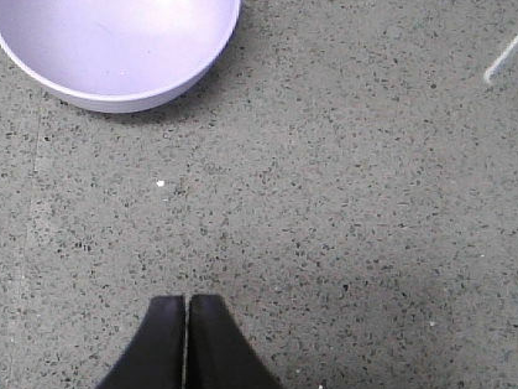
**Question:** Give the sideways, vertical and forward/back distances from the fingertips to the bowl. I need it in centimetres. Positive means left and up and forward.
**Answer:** [+4.2, +4.0, +28.7]

